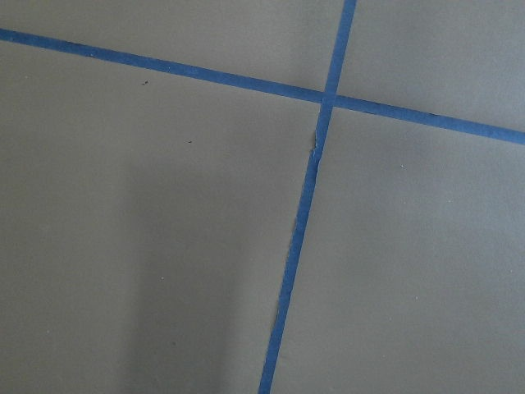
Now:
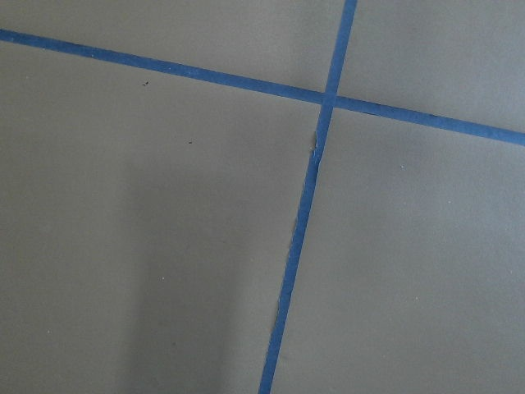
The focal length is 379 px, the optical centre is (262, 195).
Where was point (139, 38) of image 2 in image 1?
[138, 37]
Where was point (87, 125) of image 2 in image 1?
[86, 124]
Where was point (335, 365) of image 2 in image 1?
[334, 365]
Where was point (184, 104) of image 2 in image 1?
[183, 103]
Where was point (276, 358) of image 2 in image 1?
[276, 358]
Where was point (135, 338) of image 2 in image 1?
[135, 338]
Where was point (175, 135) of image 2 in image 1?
[175, 134]
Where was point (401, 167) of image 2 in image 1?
[401, 166]
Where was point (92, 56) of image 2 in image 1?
[91, 55]
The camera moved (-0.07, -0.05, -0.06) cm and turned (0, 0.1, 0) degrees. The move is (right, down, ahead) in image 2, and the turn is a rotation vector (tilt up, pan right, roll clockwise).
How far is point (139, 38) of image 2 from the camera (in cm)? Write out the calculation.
Match in image 1: (138, 37)
Lens distortion: small
With the camera's turn undone = (138, 37) rotated by (0, -0.1, 0) degrees = (137, 37)
Disparity in x = 137 - 139 = -2 px, too small to triangulate
Depth by eye ≈ 32.9 cm
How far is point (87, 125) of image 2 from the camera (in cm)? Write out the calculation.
Match in image 1: (86, 124)
Lens distortion: small
With the camera's turn undone = (86, 124) rotated by (0, -0.1, 0) degrees = (85, 124)
Disparity in x = 85 - 87 = -2 px, too small to triangulate
Depth by eye ≈ 33.3 cm
